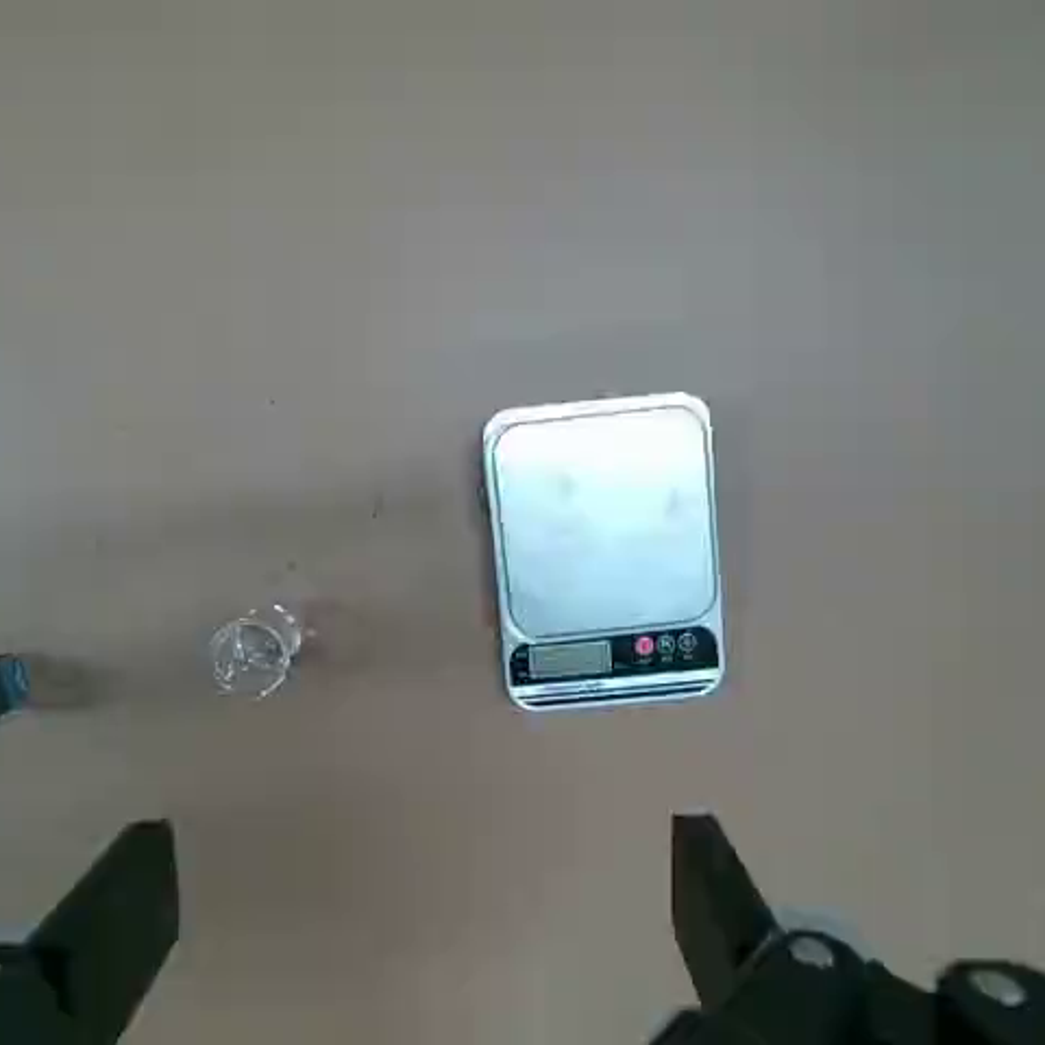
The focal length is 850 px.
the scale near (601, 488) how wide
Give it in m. Something like 0.140 m.
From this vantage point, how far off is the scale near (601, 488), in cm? That's 53.4 cm.
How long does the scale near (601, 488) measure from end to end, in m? I'd say 0.201 m.
